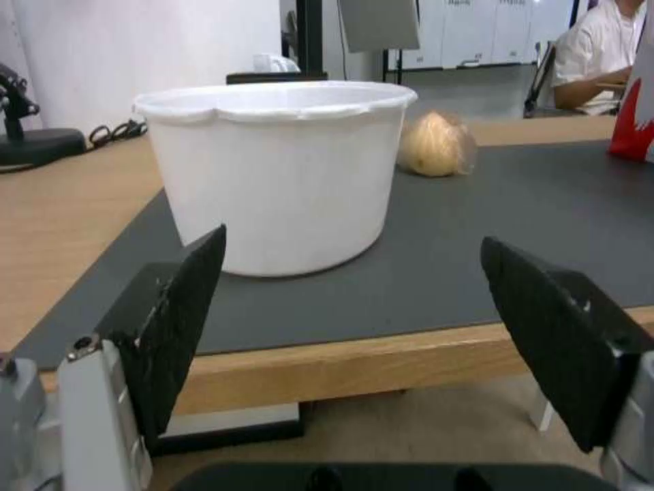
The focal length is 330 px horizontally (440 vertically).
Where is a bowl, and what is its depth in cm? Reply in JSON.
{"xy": [272, 170], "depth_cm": 21.2}
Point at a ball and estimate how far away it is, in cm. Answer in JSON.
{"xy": [436, 142], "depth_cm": 42.4}
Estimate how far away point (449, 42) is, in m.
2.77
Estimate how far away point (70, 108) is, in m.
0.73
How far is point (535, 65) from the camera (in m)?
3.04
